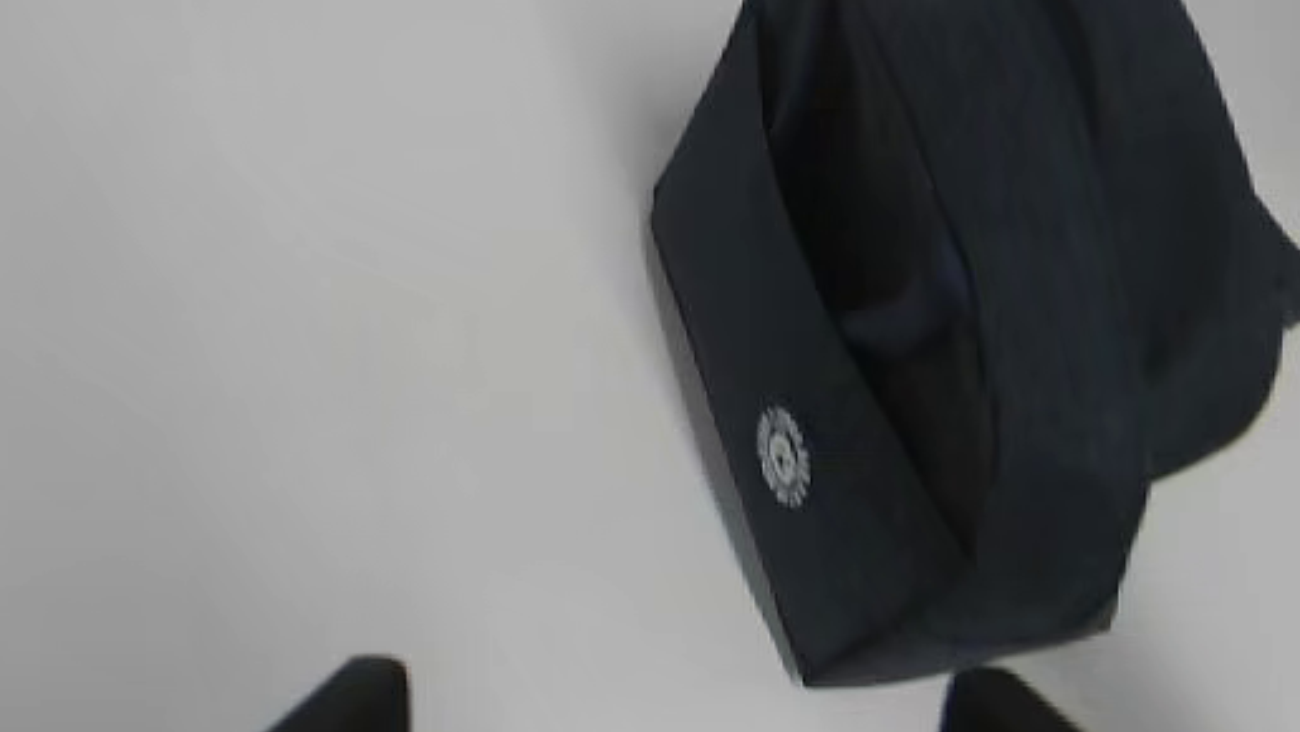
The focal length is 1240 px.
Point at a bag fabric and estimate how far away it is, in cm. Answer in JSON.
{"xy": [988, 281], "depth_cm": 31.0}
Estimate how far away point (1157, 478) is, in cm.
35.6
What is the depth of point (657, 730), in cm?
43.8
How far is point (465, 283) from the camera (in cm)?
51.9
